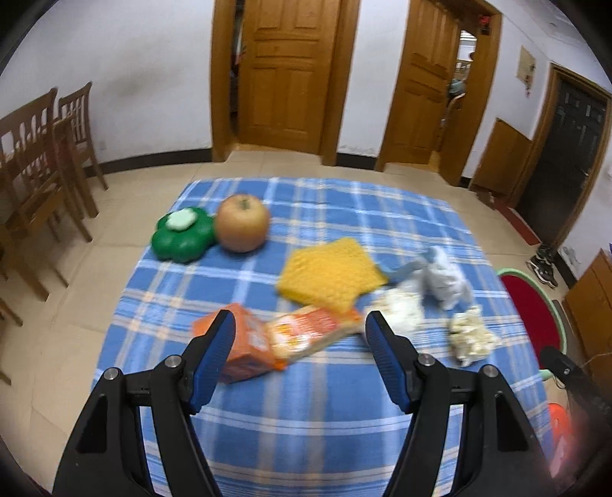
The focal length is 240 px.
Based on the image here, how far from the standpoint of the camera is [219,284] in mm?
244

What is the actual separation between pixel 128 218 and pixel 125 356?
1387 mm

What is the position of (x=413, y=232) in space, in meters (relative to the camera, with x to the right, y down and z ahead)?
(0.177, -0.033, 0.348)

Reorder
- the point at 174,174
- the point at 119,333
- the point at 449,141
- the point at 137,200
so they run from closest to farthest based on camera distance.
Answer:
1. the point at 119,333
2. the point at 137,200
3. the point at 174,174
4. the point at 449,141

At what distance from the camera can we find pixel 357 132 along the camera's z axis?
1623 millimetres

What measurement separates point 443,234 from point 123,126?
87.67 inches

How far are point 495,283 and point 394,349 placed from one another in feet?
1.137

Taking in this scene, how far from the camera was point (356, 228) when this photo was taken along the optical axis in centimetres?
33.7

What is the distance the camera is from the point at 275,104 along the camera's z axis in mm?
1698

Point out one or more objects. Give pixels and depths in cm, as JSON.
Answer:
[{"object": "orange snack wrapper", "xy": [310, 333], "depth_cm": 19.4}, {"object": "apple", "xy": [242, 224], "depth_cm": 24.8}, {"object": "yellow sponge cloth", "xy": [333, 275], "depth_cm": 22.2}, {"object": "white wadded tissue", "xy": [446, 279], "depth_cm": 20.5}, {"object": "orange box", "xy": [245, 344], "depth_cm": 14.3}, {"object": "blue plaid tablecloth", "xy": [306, 421], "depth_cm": 15.4}]

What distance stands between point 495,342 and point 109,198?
2064mm

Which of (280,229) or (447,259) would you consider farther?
(280,229)

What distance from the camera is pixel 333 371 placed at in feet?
0.621

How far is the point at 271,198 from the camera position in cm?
37.0

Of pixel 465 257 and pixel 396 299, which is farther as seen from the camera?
pixel 465 257

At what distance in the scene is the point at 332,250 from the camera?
27.7cm

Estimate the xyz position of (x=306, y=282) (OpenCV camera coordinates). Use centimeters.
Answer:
(0.3, 2.8, 22.4)

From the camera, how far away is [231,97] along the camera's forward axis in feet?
5.946
